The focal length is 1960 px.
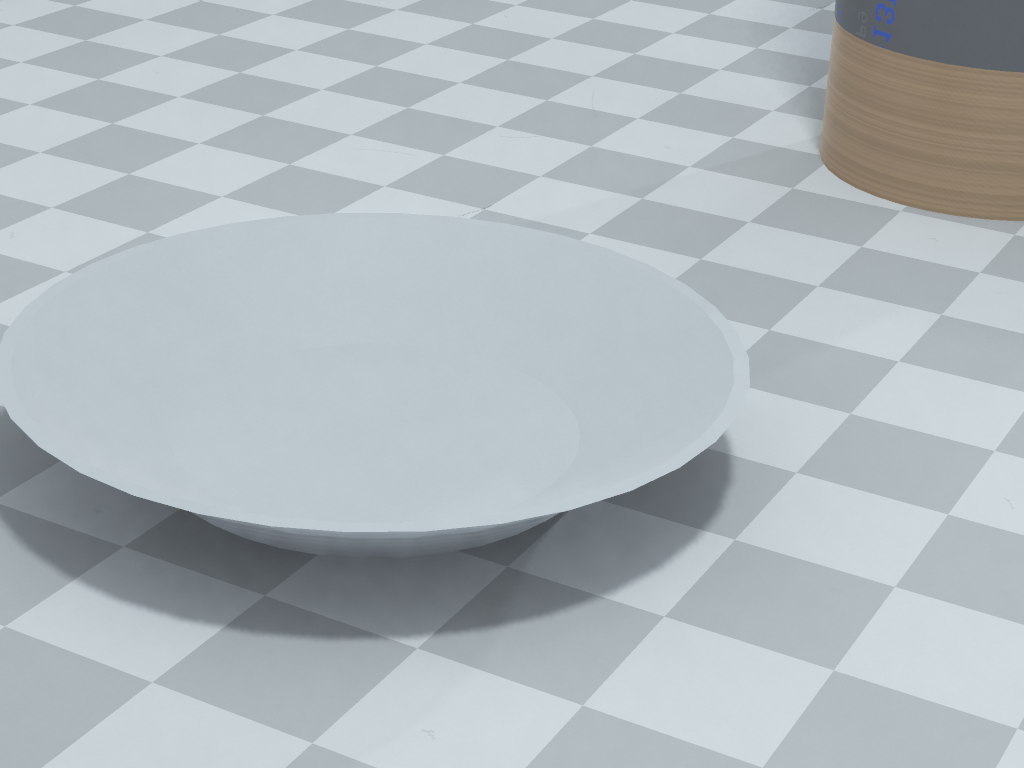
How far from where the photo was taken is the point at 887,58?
0.510 m

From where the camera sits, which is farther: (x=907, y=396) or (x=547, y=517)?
(x=907, y=396)

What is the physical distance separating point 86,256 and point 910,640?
0.757 ft

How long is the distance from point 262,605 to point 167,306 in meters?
0.098

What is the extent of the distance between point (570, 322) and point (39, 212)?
0.156 meters

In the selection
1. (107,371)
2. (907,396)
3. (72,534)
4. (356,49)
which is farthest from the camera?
(356,49)

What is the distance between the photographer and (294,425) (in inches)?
15.08

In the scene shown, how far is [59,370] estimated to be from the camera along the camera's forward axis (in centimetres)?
37.3

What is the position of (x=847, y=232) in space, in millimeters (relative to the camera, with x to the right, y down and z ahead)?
(86, -39, 500)

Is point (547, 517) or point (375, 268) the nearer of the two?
point (547, 517)

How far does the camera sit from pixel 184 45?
631mm

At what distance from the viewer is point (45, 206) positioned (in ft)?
1.630

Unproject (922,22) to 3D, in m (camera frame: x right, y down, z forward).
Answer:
(0.105, -0.092, 0.499)

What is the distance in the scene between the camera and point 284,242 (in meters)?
0.430

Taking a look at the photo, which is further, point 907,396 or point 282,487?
point 907,396

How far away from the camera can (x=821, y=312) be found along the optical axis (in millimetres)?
453

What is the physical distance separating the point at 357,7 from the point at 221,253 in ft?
0.909

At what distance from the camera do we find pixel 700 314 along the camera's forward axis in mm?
396

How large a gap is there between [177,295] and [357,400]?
48mm

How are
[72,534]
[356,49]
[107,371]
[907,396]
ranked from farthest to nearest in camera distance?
[356,49]
[907,396]
[107,371]
[72,534]

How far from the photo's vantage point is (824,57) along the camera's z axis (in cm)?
64.5

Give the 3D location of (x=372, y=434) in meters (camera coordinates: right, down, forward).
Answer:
(-0.027, 0.010, 0.381)

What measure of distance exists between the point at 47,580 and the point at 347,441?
0.222 feet
